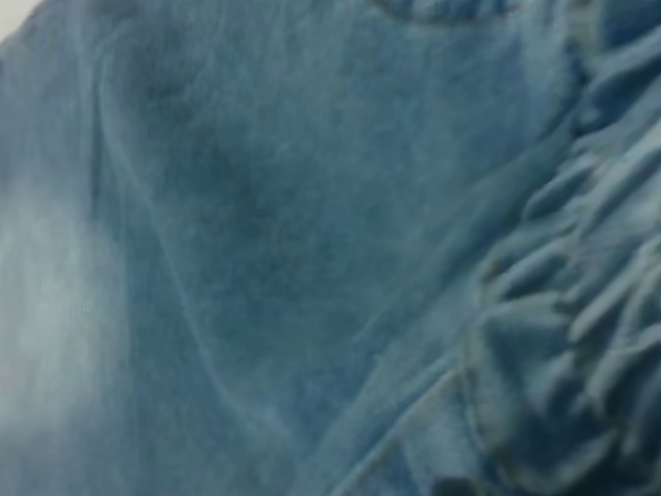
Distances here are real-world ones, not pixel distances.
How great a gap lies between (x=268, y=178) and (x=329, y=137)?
0.084ft

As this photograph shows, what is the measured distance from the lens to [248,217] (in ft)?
0.910

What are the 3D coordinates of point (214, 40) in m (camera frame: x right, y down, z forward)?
(-0.035, -0.062, 0.286)

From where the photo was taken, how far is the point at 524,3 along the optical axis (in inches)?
8.43

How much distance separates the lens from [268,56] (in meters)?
0.273

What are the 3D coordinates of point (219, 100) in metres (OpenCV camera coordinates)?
(-0.034, -0.045, 0.286)

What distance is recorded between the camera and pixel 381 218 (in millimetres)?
244

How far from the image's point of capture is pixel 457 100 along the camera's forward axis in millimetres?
227

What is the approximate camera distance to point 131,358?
0.315m

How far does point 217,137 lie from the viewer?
28.6cm

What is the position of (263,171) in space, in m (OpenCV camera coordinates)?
(-0.020, -0.022, 0.275)

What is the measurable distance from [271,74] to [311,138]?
25 mm

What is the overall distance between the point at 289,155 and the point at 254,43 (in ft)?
0.117

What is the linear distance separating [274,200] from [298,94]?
1.22 inches

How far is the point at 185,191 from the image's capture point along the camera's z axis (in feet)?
0.952

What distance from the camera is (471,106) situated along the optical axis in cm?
22.5

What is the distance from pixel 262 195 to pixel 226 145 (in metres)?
0.021
